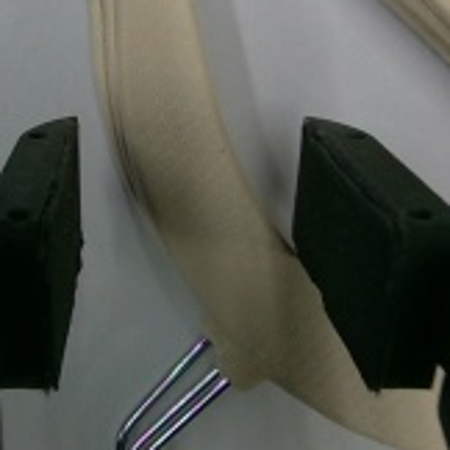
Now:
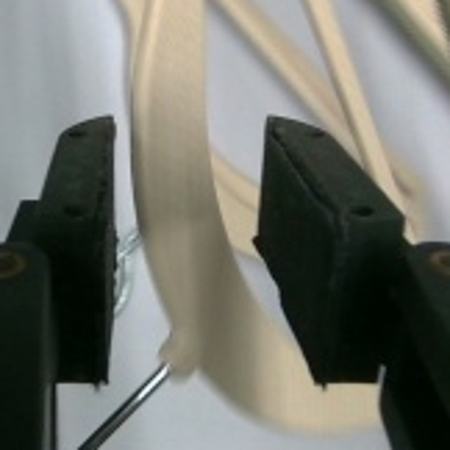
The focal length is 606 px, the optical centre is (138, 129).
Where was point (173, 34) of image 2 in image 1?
moved
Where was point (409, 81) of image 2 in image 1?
out of view
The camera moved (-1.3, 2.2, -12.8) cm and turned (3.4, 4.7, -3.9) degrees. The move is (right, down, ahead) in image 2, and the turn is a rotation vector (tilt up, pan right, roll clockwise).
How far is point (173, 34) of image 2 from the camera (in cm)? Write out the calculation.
Match in image 1: it moved, so can't triangulate
Estimated depth ≈ 9.0 cm
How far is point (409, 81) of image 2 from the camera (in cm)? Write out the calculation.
Match in image 1: out of view, so can't triangulate
Estimated depth ≈ 24.8 cm
